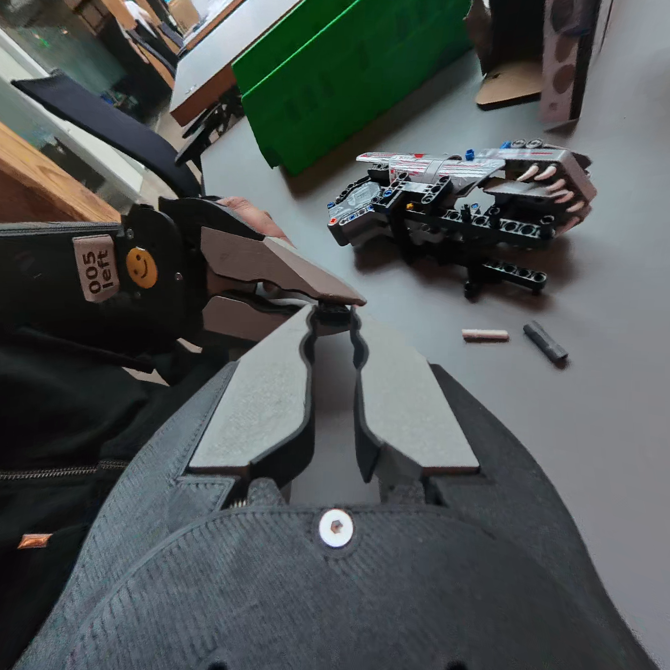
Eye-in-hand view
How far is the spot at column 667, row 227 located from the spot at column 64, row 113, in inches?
54.2 inches
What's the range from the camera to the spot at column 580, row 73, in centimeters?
19.2 centimeters
